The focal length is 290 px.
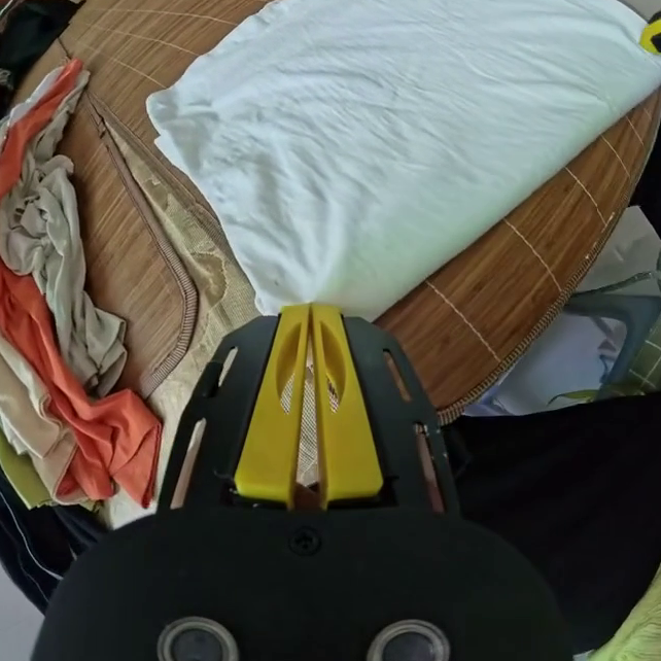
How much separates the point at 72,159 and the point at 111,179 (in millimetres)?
152

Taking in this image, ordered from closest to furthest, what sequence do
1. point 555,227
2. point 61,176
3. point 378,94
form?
1. point 555,227
2. point 378,94
3. point 61,176

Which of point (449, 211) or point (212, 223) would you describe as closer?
point (449, 211)

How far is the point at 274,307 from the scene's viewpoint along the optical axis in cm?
18.4

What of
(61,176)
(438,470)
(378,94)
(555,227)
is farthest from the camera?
(61,176)

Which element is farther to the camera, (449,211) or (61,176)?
(61,176)

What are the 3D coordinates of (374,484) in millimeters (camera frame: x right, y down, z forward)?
(11, 37, 64)

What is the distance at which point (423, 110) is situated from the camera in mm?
179

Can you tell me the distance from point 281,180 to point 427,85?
0.493ft

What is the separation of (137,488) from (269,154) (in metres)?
0.312

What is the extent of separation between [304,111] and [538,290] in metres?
0.225

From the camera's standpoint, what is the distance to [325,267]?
17.7cm

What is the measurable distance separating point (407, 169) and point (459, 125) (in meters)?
0.060

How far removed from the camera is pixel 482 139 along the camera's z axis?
161mm

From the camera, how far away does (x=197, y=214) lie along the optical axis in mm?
232

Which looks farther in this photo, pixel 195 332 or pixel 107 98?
pixel 107 98

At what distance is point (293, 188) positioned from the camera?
7.66 inches

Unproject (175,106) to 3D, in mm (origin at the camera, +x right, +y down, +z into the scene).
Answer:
(-166, -246, 230)

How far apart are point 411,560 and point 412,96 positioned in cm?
27.4

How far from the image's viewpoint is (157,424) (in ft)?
0.708

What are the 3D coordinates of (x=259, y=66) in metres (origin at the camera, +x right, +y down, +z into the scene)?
(-0.066, -0.267, 0.213)

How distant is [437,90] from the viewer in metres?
0.179

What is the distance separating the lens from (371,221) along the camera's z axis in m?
0.175
